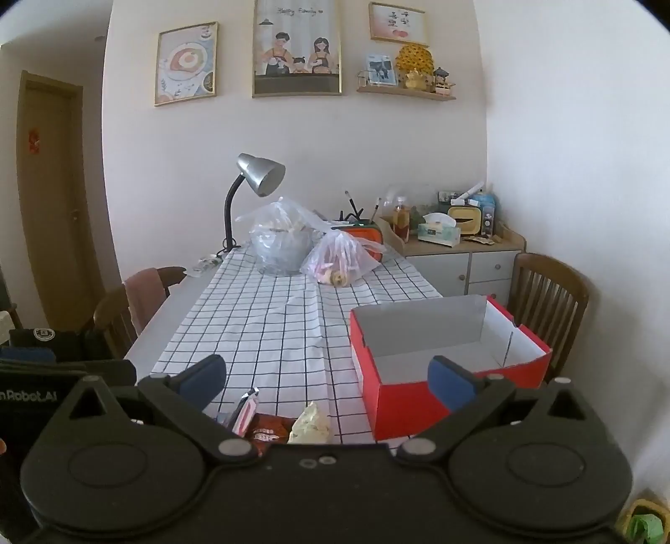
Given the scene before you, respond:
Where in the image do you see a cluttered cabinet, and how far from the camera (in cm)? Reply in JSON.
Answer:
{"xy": [461, 255], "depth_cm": 113.3}

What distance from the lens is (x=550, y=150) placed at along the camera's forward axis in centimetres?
90.6

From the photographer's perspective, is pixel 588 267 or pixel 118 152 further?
pixel 118 152

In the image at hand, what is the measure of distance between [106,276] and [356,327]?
2.908m

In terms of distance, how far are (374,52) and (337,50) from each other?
0.552 ft

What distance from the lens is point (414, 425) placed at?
1.243 ft

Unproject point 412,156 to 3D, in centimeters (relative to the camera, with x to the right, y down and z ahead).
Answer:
(37.5, -57.9, 129.3)

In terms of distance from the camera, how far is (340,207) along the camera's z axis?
1.335 m

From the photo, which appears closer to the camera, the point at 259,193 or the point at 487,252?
the point at 259,193

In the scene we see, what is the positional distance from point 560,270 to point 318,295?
2.946ft

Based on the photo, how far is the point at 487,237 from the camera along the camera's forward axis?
125.4 cm

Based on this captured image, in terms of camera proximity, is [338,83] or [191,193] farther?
[191,193]

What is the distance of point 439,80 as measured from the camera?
109.1cm

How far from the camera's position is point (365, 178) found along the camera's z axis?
4.278ft

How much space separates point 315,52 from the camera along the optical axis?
3.440 ft

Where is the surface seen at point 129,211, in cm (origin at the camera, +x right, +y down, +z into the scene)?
(-91.7, -33.4, 119.0)

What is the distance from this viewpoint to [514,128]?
1.075 m

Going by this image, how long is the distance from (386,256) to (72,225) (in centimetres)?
258.6
